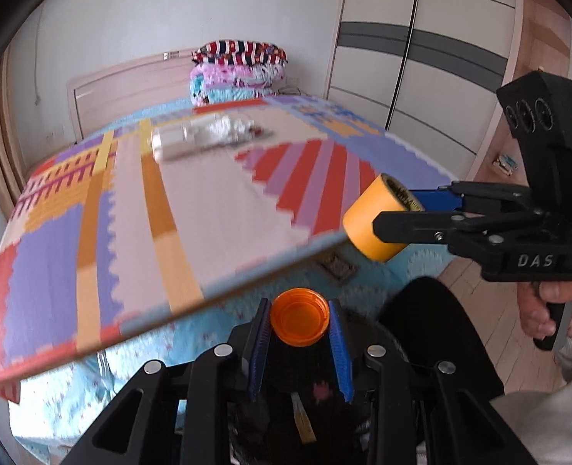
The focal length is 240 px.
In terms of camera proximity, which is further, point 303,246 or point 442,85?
point 442,85

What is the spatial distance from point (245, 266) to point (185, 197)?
116mm

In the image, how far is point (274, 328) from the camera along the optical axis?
0.110 m

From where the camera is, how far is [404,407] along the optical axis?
0.148ft

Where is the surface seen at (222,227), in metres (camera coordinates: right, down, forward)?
(-0.058, -0.005, 0.211)

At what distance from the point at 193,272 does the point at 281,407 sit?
0.292 meters

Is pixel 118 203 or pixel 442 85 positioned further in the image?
pixel 442 85

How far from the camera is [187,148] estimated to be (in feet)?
0.958

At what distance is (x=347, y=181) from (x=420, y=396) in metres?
0.264

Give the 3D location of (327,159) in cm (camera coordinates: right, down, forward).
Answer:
(5.9, -10.5, 32.6)

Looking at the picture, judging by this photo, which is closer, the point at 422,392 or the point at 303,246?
the point at 422,392

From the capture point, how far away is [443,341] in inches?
11.82

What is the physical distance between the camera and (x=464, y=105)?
1.121 meters

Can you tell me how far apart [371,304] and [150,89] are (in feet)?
6.731

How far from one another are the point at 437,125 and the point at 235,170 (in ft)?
5.836

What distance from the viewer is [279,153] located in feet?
1.059

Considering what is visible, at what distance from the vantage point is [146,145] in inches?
12.98

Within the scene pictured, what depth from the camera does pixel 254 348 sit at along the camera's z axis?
0.079 metres

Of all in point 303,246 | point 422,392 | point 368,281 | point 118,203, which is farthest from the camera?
point 368,281

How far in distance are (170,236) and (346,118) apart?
473 millimetres

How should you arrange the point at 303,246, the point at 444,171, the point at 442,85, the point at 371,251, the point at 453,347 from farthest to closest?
the point at 442,85, the point at 444,171, the point at 453,347, the point at 303,246, the point at 371,251

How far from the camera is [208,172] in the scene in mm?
275

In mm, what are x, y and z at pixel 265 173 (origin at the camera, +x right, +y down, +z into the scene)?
(-25, -71, 282)
